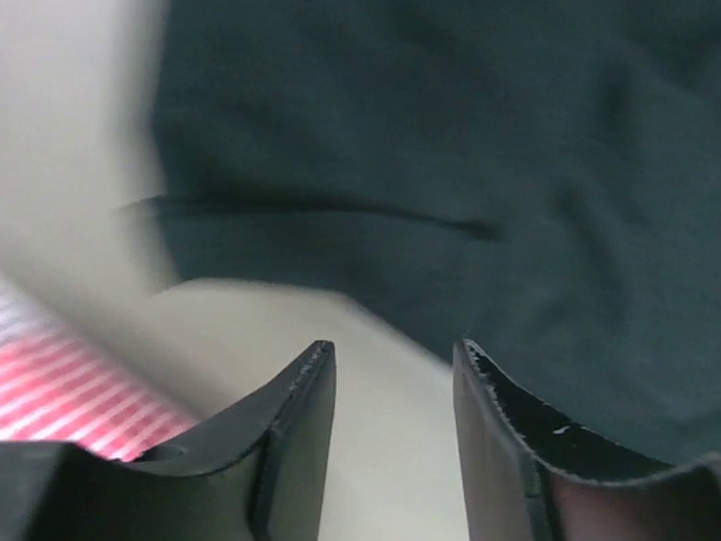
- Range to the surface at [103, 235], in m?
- The z-distance from the camera to the surface at [103, 235] is 0.309 meters.
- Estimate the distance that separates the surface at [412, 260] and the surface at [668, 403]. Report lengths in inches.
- A string stretched from the surface at [412, 260] to the surface at [668, 403] would measure 5.2 inches.
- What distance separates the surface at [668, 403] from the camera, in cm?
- From the viewpoint of this photo, the surface at [668, 403] is 23.3 centimeters away.
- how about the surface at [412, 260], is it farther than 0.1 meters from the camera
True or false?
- True.
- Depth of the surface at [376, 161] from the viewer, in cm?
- From where the picture was taken, the surface at [376, 161] is about 23.2 centimeters away.
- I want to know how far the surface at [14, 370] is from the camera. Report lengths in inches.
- The surface at [14, 370] appears at a camera distance of 10.8 inches.
